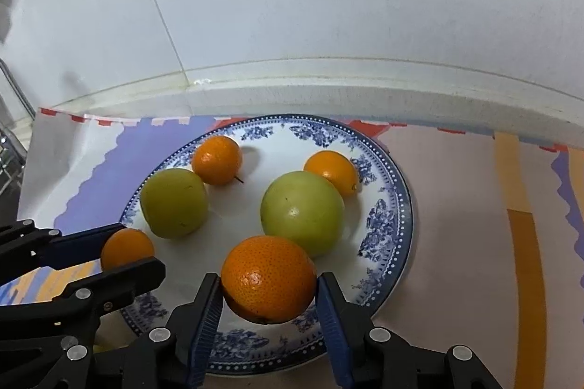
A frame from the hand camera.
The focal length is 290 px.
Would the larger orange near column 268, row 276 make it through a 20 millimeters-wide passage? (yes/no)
no

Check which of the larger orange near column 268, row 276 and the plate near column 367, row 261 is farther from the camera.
the plate

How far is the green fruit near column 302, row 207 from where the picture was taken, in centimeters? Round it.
about 15 centimeters

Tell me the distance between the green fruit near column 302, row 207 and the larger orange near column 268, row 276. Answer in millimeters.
about 54 millimeters

